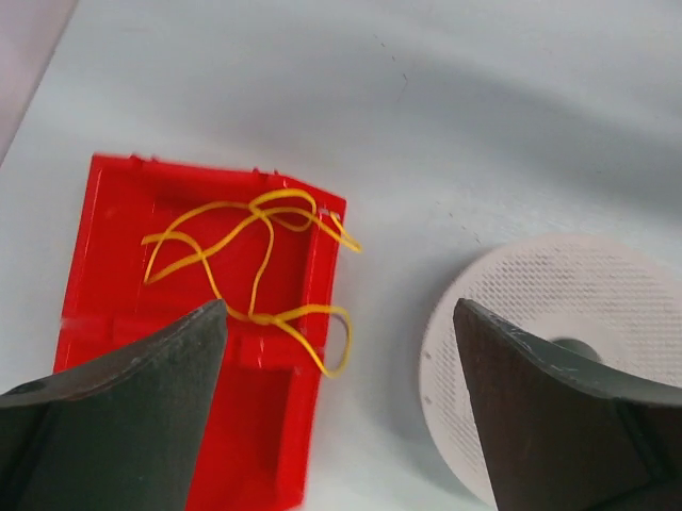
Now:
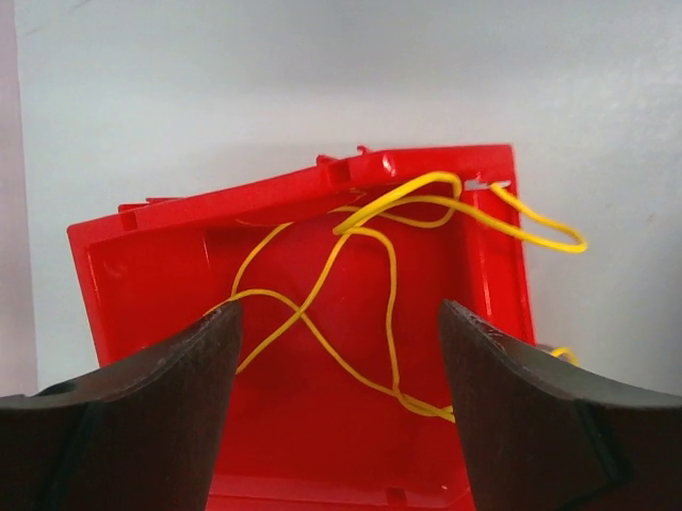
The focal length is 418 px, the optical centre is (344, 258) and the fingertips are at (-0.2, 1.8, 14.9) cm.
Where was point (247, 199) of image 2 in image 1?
[208, 179]
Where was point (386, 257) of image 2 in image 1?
[267, 240]
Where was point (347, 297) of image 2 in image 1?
[235, 256]
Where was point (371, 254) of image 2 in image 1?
[258, 236]
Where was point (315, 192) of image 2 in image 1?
[246, 188]
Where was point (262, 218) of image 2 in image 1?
[209, 193]
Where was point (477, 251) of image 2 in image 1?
[316, 251]
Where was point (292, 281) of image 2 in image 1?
[203, 236]
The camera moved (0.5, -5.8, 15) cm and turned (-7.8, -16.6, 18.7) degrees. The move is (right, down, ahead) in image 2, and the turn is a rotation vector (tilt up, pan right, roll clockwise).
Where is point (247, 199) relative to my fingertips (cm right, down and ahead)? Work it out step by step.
Same point in image 1: (208, 179)
Lens distortion: small
Without the rotation = (208, 179) rotated by (7.8, 16.6, -18.7) degrees = (303, 153)
Disparity in x = 303 - 247 = 56 px
Pixels from centre = 303 - 344 = -41 px
Depth = (focal length * move right - pixels from centre * move ahead) / disparity = (418 * 0.5 - (-41) * 15) / 56 = (209 - (-615)) / 56 = 824 / 56 = 14.7 cm
Right of the camera = (x - centre x) * depth / focal length = (247 - 344) * 14.7 / 418 = -3.4 cm
Down from the camera = (y - centre y) * depth / focal length = (199 - 258) * 14.7 / 418 = -2.1 cm
Offset = (right, down, depth) - fingertips = (-3.4, -2.1, 14.7) - (-0.2, 1.8, 14.9) = (-3.2, -3.9, -0.2) cm
Would closing now pinch that exact spot? no
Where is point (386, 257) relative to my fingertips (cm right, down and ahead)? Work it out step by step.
Same point in image 1: (267, 240)
Lens distortion: small
Without the rotation = (267, 240) rotated by (7.8, 16.6, -18.7) degrees = (376, 190)
Disparity in y = 190 - 257 = -67 px
Pixels from centre = 190 - 258 = -68 px
Depth = (focal length * move down - pixels from centre * move ahead) / disparity = (418 * (-5.8) - (-68) * 15) / (-67) = (-2424.4 - (-1020)) / (-67) = -1404.4 / (-67) = 21.0 cm
Right of the camera = (x - centre x) * depth / focal length = (386 - 344) * 21.0 / 418 = 2.1 cm
Down from the camera = (y - centre y) * depth / focal length = (257 - 258) * 21.0 / 418 = -0.1 cm
Offset = (right, down, depth) - fingertips = (2.1, -0.1, 21.0) - (-0.2, 1.8, 14.9) = (2.3, -1.9, 6.1) cm
Would closing now pinch that exact spot? no
